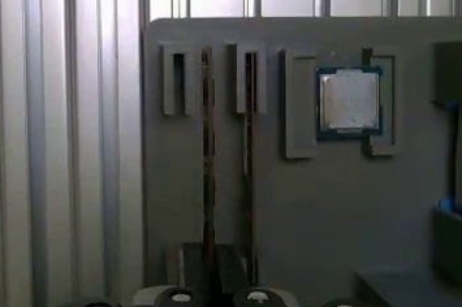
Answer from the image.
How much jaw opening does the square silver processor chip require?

Close to 3.2 cm.

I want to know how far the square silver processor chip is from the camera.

Maybe 26.8 cm.

